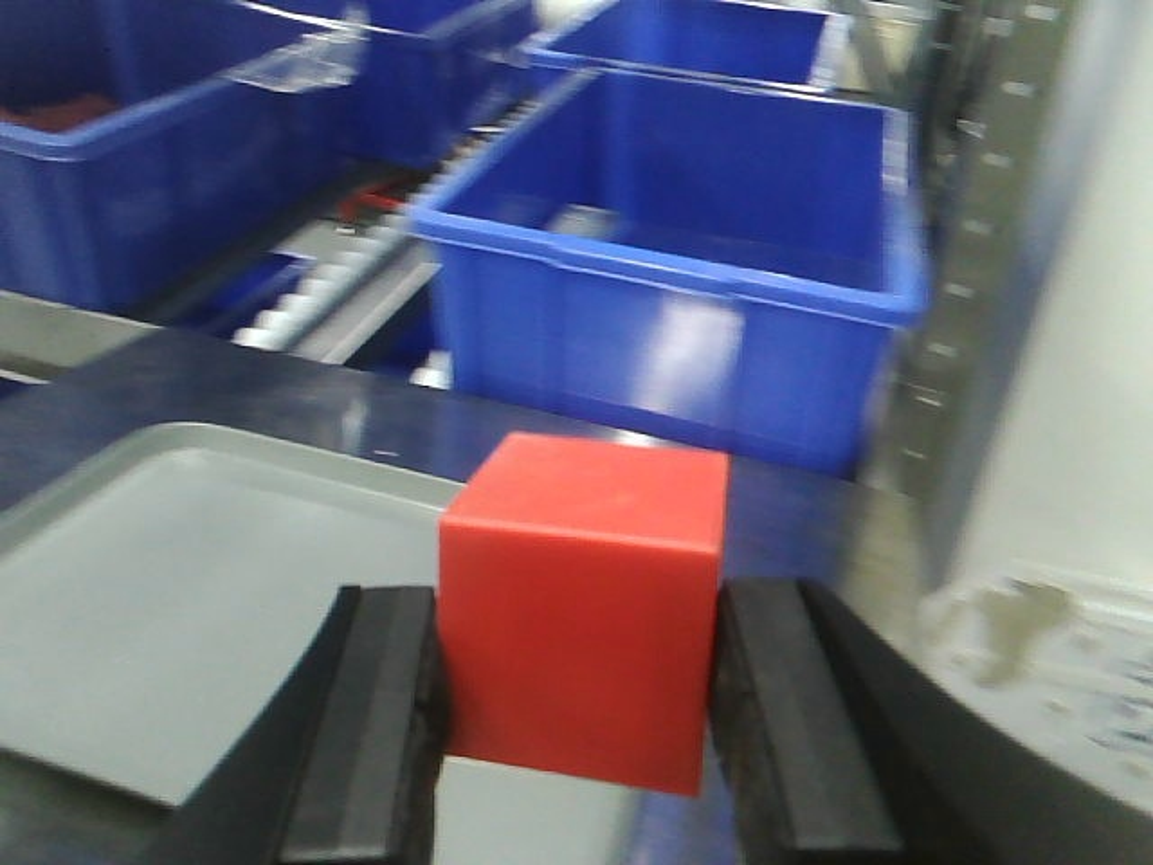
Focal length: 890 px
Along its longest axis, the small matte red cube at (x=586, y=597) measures 4.9 cm.
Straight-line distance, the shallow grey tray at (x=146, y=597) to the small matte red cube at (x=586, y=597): 41.5 cm.
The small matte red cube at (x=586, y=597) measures 3.4 cm across.
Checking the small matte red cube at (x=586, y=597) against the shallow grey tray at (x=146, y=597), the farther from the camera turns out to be the shallow grey tray.
